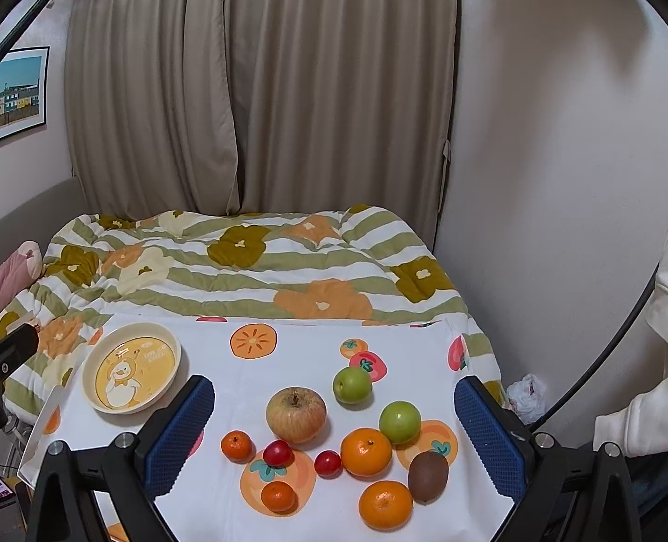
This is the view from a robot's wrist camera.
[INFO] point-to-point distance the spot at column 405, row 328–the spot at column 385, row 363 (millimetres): 97
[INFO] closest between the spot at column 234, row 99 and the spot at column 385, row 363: spot at column 385, row 363
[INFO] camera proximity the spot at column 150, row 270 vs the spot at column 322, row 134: spot at column 150, row 270
